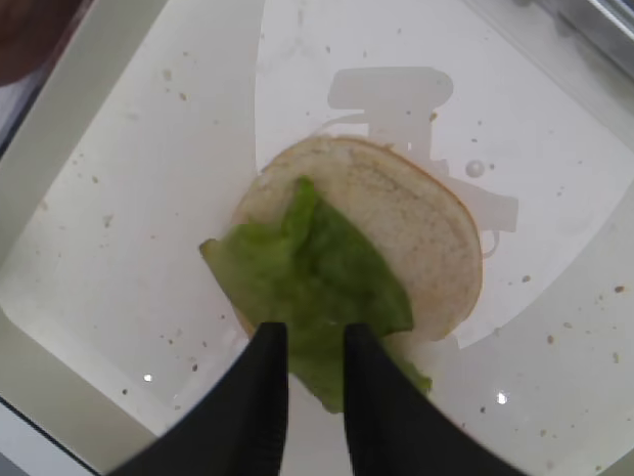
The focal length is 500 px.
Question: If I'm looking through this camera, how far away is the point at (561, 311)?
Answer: roughly 7.1in

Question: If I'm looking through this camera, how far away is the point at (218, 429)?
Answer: roughly 3.0in

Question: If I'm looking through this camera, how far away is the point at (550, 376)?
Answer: roughly 7.4in

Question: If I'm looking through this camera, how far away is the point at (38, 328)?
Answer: roughly 8.5in

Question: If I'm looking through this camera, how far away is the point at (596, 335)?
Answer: roughly 7.1in

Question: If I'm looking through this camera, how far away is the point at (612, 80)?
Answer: roughly 6.2in

